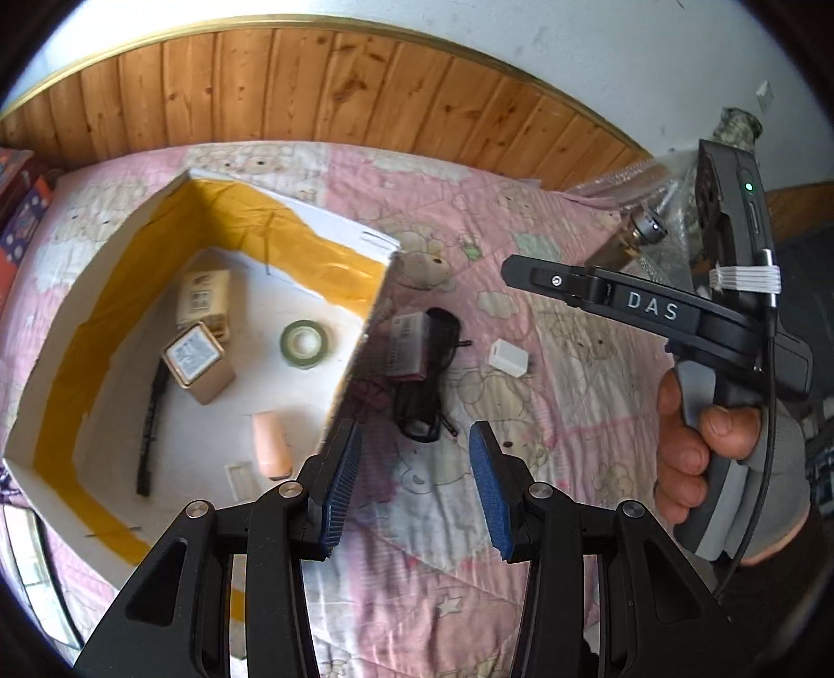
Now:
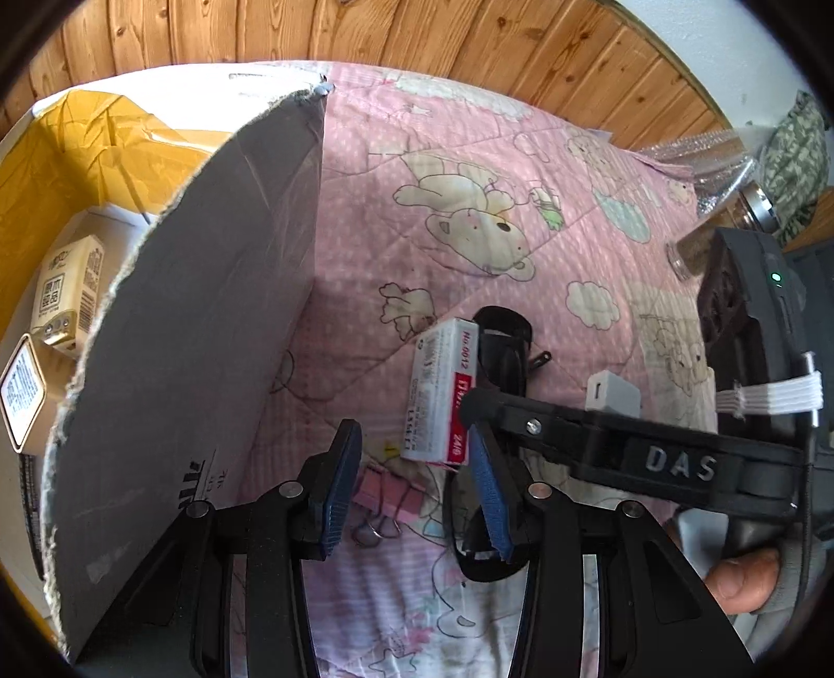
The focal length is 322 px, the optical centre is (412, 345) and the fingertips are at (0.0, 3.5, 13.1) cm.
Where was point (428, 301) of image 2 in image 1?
[391, 302]
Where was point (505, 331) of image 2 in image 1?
[443, 319]
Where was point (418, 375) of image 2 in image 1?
[397, 336]
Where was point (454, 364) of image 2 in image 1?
[421, 331]
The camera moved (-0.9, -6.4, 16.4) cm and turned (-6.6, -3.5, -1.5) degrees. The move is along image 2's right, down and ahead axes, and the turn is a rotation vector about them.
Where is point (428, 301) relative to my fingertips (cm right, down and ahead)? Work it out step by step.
Same point in image 1: (391, 302)
Lens distortion: small
With the camera's turn undone = (391, 302) rotated by (6.6, 3.5, 1.5) degrees = (412, 263)
Parallax in y = 263 − 301 = -38 px
Pixels from centre = 263 − 345 = -82 px
Depth = (focal length × move down − pixels from centre × move ahead) / parallax = (322 × (-6.4) − (-82) × 16.4) / (-38) = (-2060.8 − (-1344.8)) / (-38) = -716 / (-38) = 18.8 cm
Right of the camera = (x − centre x) × depth / focal length = (428 − 412) × 18.8 / 322 = 0.9 cm
Down from the camera = (y − centre y) × depth / focal length = (301 − 345) × 18.8 / 322 = -2.6 cm
Offset = (right, down, depth) − fingertips = (0.9, -2.6, 18.8) − (0.0, 3.5, 13.1) = (0.9, -6.1, 5.7) cm
Is that point where the fingertips would close? no
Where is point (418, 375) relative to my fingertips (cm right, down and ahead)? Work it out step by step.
Same point in image 1: (397, 336)
Lens distortion: small
With the camera's turn undone = (397, 336) rotated by (6.6, 3.5, 1.5) degrees = (417, 298)
Parallax in y = 298 − 375 = -77 px
Pixels from centre = 298 − 345 = -47 px
Depth = (focal length × move down − pixels from centre × move ahead) / parallax = (322 × (-6.4) − (-47) × 16.4) / (-77) = (-2060.8 − (-770.8)) / (-77) = -1290 / (-77) = 16.8 cm
Right of the camera = (x − centre x) × depth / focal length = (418 − 412) × 16.8 / 322 = 0.3 cm
Down from the camera = (y − centre y) × depth / focal length = (375 − 345) × 16.8 / 322 = 1.6 cm
Offset = (right, down, depth) − fingertips = (0.3, 1.6, 16.8) − (0.0, 3.5, 13.1) = (0.3, -1.9, 3.7) cm
Is that point where the fingertips would close? no
